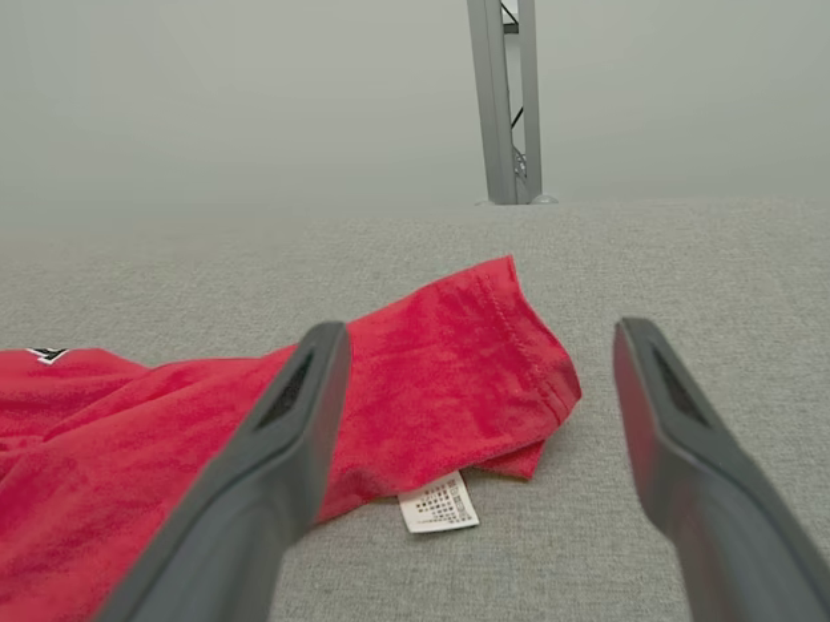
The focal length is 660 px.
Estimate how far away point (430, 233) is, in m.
0.445
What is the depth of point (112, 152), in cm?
81.1
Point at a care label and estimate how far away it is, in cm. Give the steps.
Location: (435, 505)
Opposite edges: (404, 521), (468, 497)
Size in the image = sqrt((468 - 404)^2 + (521 - 497)^2) = 68 px
Real size: about 2.4 cm
Depth = focal length * real size / size in the image = 660 * 2.4 / 68 = 23.3 cm
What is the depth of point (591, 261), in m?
0.390
